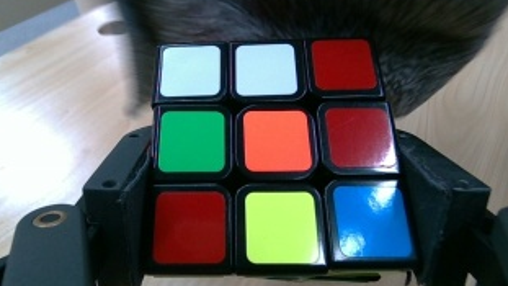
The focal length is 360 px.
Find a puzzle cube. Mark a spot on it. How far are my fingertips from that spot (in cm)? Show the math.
Where the fingertips would meet: pixel (261, 151), depth ≈ 11.2 cm
Puzzle cube: pixel (276, 152), depth ≈ 8.9 cm
Ahead = object depth − fingertip depth = 8.9 − 11.2 = -2.3 cm
Right of the fingertips ≈ 0.2 cm
Down from the fingertips ≈ 0.0 cm
Total distance = √(ahead² + right² + down²) = √((-2.3)² + 0.2² + 0.0²) = 2.3 cm
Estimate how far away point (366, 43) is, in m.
0.100
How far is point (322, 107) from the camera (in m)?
0.093
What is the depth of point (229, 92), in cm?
9.6
